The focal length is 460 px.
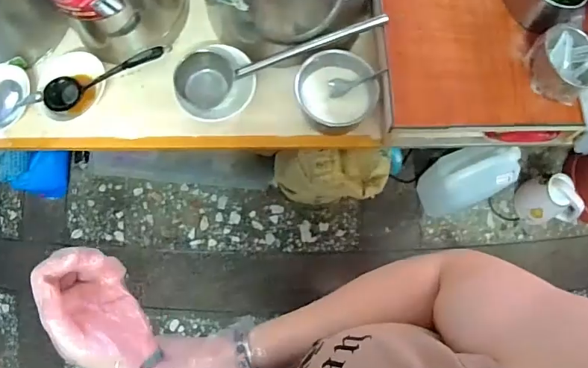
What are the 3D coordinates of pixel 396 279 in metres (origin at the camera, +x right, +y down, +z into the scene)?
(0.087, 0.082, 0.379)

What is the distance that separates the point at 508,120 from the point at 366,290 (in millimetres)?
585

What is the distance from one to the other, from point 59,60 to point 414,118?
2.699 feet

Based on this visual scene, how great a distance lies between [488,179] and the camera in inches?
48.68

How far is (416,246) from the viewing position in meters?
1.511

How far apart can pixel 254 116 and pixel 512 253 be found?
1.031m

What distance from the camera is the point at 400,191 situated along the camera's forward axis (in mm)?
1492

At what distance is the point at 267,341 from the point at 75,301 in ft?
0.524

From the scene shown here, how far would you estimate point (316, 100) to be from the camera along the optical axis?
898mm

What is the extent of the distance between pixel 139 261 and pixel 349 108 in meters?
0.948

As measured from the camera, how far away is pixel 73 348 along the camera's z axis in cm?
28.9

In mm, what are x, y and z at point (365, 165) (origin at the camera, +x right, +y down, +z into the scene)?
(159, -40, 1013)

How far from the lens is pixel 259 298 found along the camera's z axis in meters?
1.437

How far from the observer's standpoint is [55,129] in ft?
3.054

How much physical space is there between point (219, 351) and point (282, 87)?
0.653 m

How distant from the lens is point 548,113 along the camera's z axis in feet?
2.665

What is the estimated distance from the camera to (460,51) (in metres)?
0.810

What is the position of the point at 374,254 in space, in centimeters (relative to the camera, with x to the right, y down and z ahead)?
(26.8, 23.7, 151.6)
